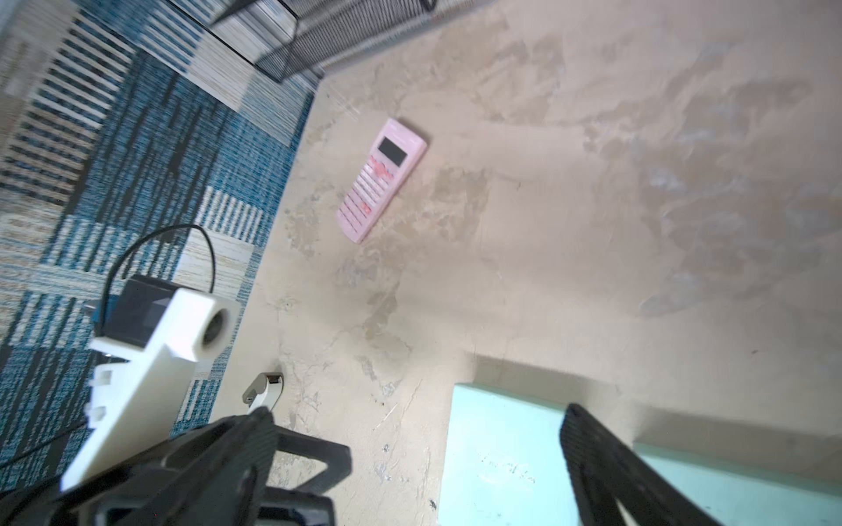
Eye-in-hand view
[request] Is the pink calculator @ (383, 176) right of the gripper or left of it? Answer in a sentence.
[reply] In the photo, the pink calculator @ (383, 176) is found to the left of the gripper.
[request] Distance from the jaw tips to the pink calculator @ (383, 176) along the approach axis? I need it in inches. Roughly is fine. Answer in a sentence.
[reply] Along where the gripper points, the separation between its tips and the pink calculator @ (383, 176) is 13 inches.
